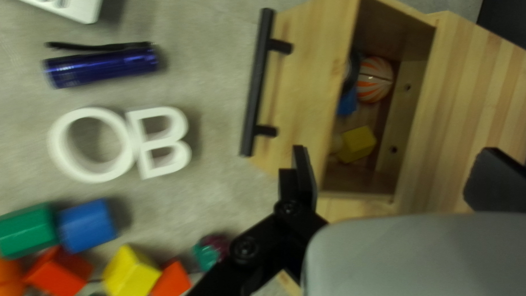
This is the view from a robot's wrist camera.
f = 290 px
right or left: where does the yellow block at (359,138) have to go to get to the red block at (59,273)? left
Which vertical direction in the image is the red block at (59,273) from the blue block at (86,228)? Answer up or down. down
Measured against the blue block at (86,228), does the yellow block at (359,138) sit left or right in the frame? right
